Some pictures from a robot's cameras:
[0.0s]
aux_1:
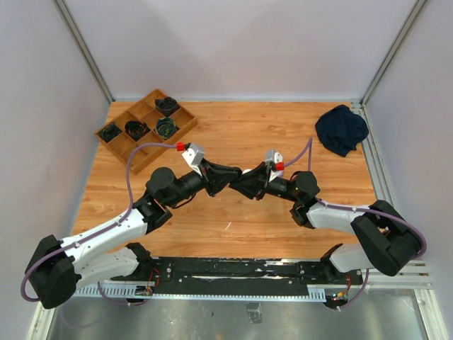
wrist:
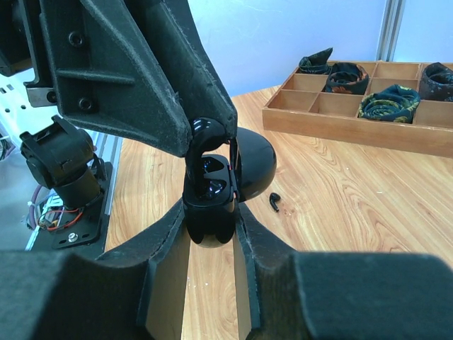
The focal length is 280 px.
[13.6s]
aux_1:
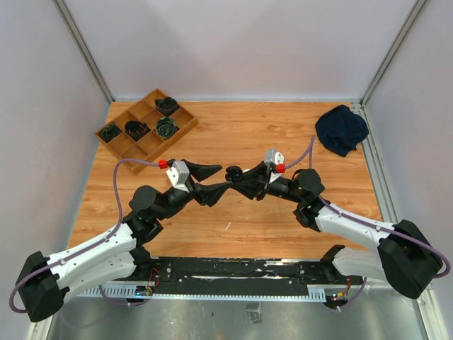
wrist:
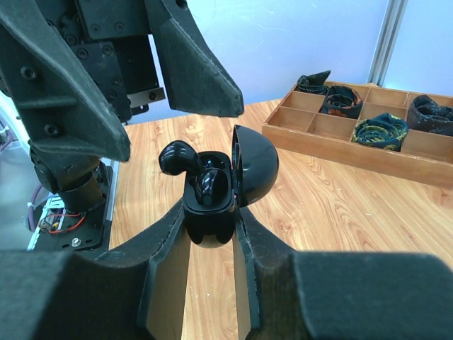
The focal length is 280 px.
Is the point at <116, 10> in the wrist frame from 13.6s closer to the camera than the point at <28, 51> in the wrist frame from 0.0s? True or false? false
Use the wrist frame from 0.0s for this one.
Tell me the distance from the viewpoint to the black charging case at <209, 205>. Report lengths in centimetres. 10.2 centimeters
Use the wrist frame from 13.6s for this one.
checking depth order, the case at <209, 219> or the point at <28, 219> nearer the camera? the case at <209, 219>
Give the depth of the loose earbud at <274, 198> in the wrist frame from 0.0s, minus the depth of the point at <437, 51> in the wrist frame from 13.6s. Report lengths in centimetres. -20.0 centimeters
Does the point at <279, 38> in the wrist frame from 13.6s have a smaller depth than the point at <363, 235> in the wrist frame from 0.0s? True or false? false
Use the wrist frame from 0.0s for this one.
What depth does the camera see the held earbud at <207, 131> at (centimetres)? 10.2 centimeters
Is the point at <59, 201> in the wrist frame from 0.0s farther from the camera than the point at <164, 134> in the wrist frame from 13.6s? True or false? false
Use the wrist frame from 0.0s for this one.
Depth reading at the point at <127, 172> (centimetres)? 53.8 centimeters
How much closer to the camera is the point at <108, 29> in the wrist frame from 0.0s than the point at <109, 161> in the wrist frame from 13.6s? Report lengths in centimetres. 49.2 centimeters
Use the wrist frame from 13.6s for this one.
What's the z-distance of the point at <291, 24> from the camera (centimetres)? 66.9 centimeters
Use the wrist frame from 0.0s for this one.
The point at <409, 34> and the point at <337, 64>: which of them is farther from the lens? the point at <409, 34>
